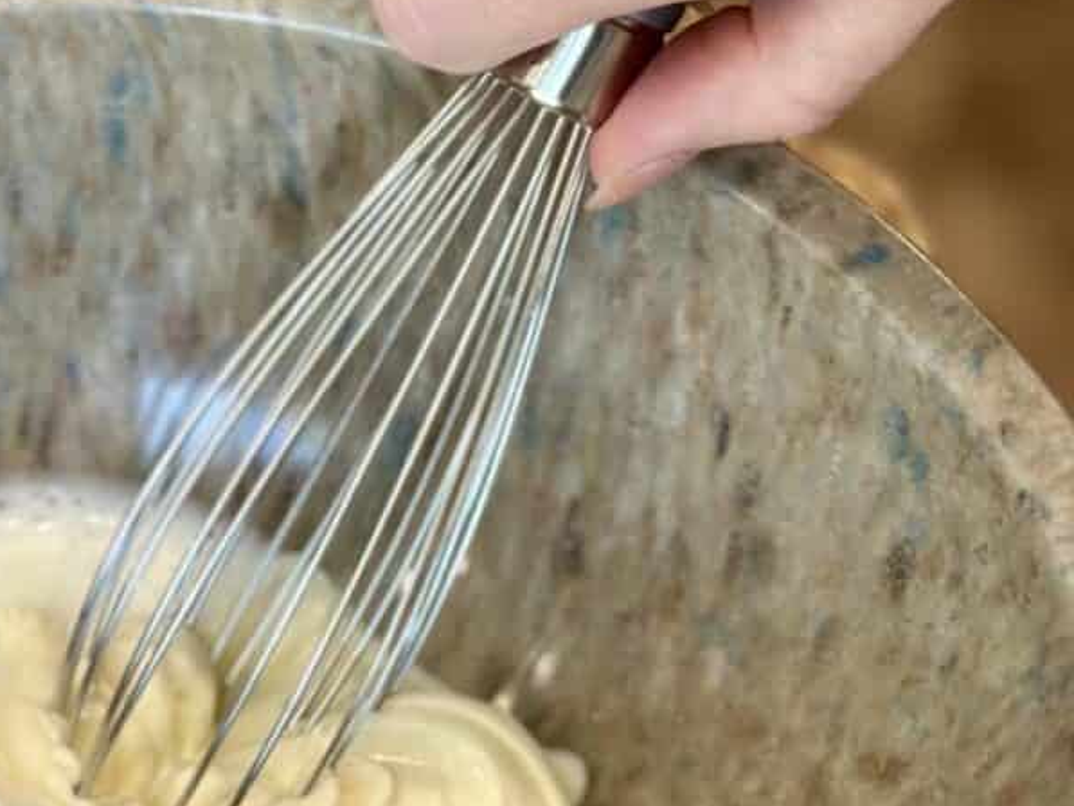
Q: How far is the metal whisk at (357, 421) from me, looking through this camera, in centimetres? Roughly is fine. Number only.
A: 51
